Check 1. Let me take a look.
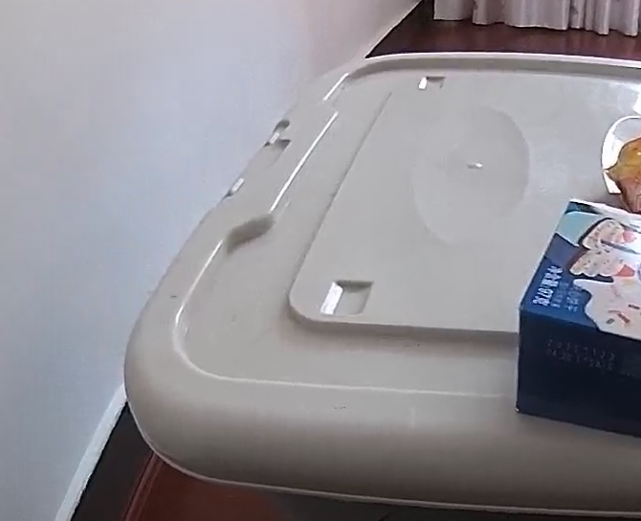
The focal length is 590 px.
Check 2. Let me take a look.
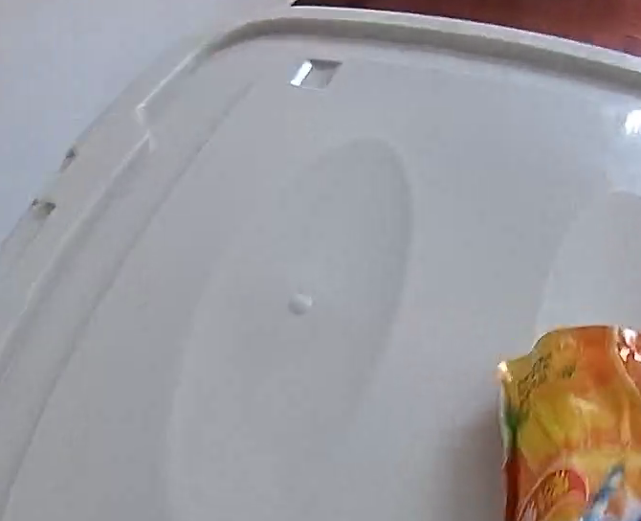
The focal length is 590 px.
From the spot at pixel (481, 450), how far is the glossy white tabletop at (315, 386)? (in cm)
5.6 centimetres

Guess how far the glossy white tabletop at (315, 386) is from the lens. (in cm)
18.3 centimetres

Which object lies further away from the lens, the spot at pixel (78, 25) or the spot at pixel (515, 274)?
The spot at pixel (78, 25)

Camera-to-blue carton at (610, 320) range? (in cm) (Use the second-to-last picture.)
15.1 centimetres

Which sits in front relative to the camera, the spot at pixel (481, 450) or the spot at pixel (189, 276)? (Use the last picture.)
The spot at pixel (481, 450)

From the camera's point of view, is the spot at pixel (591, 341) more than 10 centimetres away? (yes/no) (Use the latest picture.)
Yes

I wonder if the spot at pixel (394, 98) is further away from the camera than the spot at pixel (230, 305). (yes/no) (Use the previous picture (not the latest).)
Yes

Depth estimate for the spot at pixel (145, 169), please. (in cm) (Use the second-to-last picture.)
69.3 centimetres

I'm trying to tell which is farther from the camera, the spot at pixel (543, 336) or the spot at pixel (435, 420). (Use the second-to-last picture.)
The spot at pixel (435, 420)

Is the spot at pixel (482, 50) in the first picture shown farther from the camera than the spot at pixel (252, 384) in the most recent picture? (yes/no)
Yes

